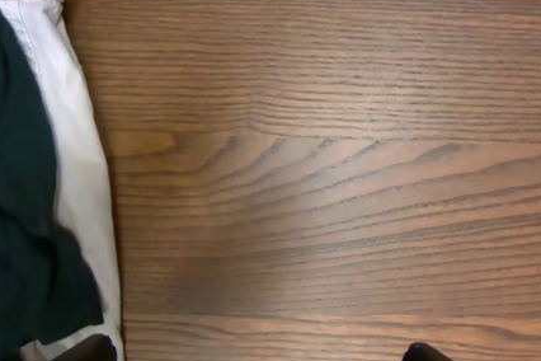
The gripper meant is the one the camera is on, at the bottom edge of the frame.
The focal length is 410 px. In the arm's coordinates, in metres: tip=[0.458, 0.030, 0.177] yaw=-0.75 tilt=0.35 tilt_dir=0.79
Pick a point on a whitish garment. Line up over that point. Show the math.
Whitish garment: at (83, 173)
Where the gripper would land: (256, 232)
Gap right in the picture ~ -0.105 m
Gap up in the picture ~ 0.038 m
Picture right, in the arm's axes = (cos(yaw), sin(yaw)) = (cos(-0.75), sin(-0.75)) = (0.732, -0.682)
Picture up, in the arm's axes = (-sin(yaw), cos(yaw)) = (0.682, 0.732)
Move = gap right * picture right + gap up * picture up = -0.105 * (0.732, -0.682) + 0.038 * (0.682, 0.732) = (-0.051, 0.099) m
Goal = tip + move = (0.458, 0.030) + (-0.051, 0.099) = (0.407, 0.129) m
Distance to move = sqrt((-0.051)**2 + 0.099**2) = 0.111 m
Lined up to begin with (within 0.02 m)? 0.111 >= 0.02, so no
